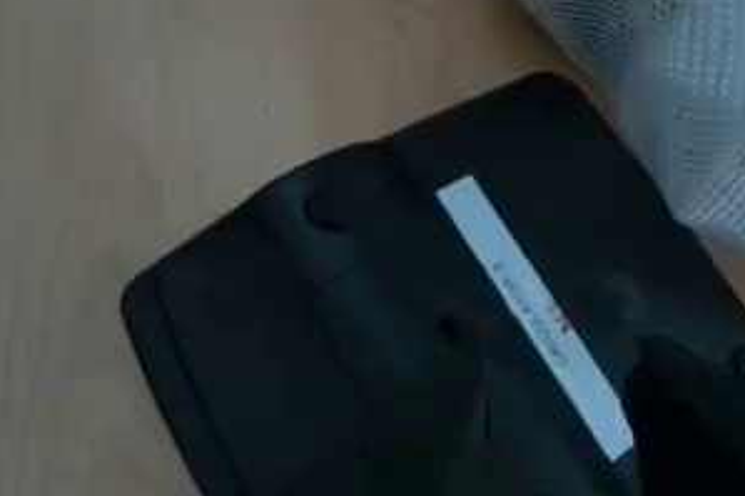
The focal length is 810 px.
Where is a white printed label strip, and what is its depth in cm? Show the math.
Position in the image: (464, 203)
Edge pixels: (452, 182), (627, 449)
Size in pixels = √((627 − 452)² + (449 − 182)²) = 319 px
Physical size ≈ 7.6 cm
Distance = focal length × physical size / size in pixels = 810 × 7.6 / 319 = 19.3 cm
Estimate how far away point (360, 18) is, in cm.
24.8
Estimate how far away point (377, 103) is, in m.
0.238
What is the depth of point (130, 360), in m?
0.196
